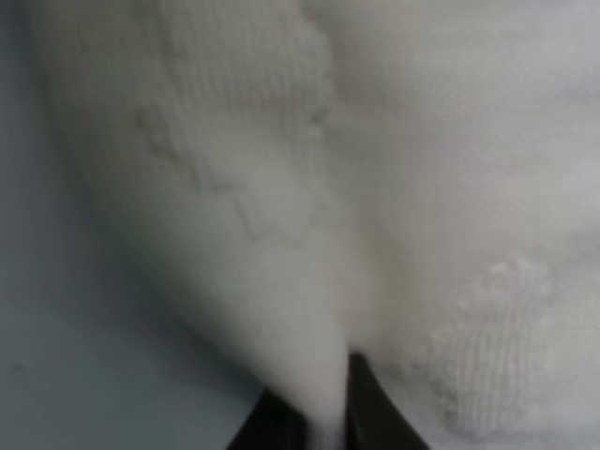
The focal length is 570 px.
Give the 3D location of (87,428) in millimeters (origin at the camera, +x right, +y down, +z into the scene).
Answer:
(-49, 46, 131)

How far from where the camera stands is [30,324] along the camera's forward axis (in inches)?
4.79

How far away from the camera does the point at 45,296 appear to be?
11.9 centimetres

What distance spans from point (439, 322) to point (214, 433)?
0.189 ft

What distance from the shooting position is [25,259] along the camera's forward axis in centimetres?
11.6

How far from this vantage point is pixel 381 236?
4.27 inches

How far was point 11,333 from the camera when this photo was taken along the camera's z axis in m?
0.122

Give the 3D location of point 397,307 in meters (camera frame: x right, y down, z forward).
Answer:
(0.019, 0.016, 0.112)

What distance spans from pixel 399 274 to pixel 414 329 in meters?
0.012

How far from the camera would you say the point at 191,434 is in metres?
0.131

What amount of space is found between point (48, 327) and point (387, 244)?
7.3 cm

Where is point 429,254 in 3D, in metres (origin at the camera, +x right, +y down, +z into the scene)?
(0.024, 0.005, 0.110)

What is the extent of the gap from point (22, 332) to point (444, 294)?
0.088 meters

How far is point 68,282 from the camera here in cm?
11.8

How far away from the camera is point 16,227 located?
11.4cm

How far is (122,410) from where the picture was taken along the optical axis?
12.9 cm

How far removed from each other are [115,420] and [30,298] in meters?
0.034
